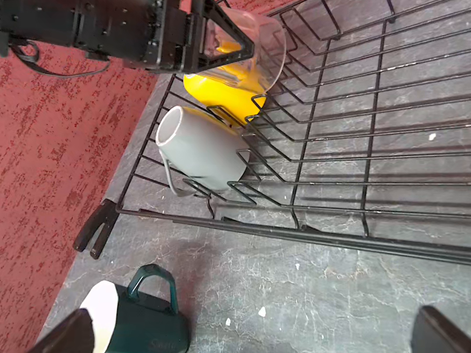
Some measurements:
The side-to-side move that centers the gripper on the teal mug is 11.4 cm to the left.
